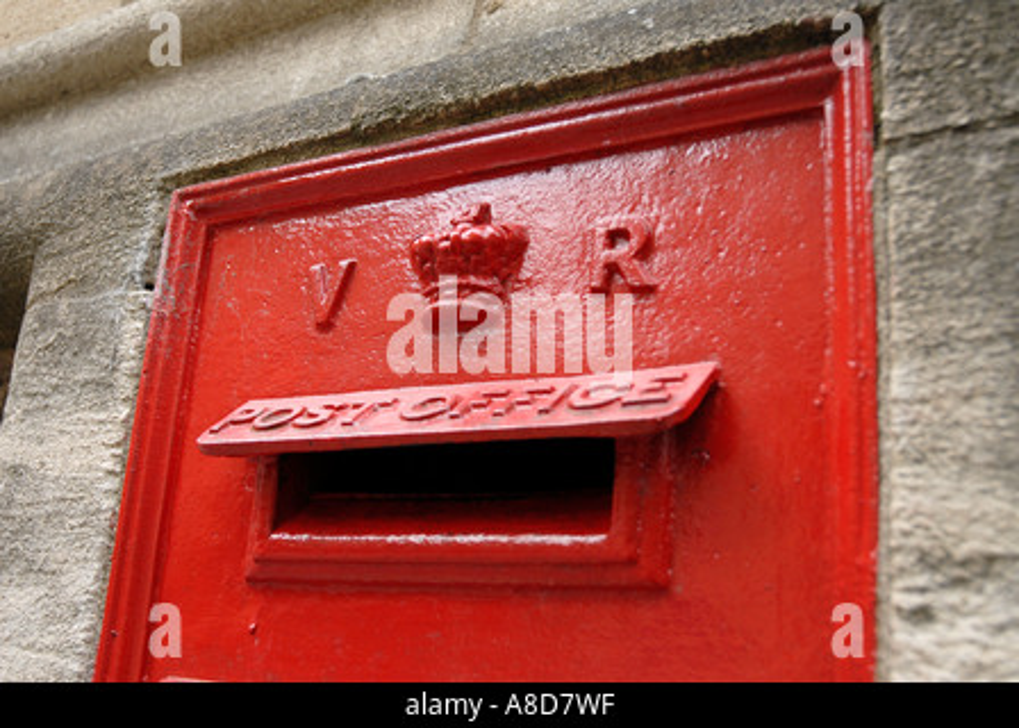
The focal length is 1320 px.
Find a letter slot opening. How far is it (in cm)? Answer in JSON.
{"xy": [451, 487], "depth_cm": 65.2}
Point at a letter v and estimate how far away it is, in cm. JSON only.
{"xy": [330, 294], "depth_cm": 66.4}
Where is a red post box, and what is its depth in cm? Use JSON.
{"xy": [519, 406], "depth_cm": 57.1}
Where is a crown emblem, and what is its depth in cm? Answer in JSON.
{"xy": [471, 255], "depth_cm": 62.5}
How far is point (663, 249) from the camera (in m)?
0.599
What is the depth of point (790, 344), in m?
0.560
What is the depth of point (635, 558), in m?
0.555
